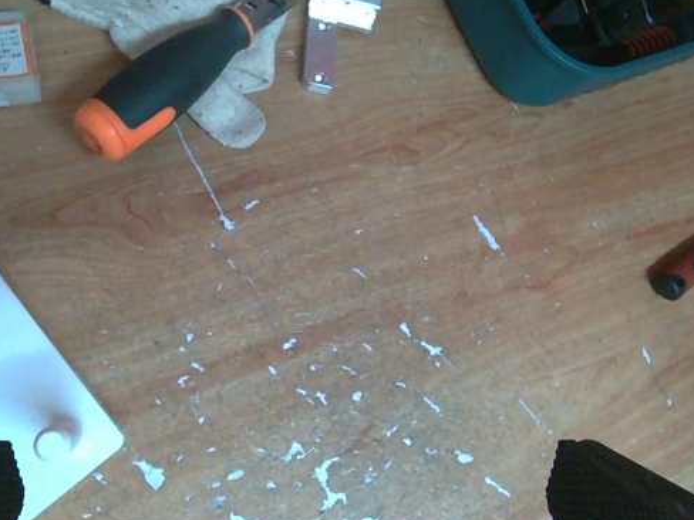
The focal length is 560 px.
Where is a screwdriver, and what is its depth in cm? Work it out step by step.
Location: (169, 77)
Endpoints: (180, 33), (216, 78)
Apparent size = √((216 - 180)² + (78 - 33)²) = 58 px
Physical size ≈ 3.1 cm
Distance = focal length × physical size / apparent size = 560 × 3.1 / 58 = 29.9 cm
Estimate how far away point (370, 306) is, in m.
0.334
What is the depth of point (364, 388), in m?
0.321
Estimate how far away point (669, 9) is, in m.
0.313
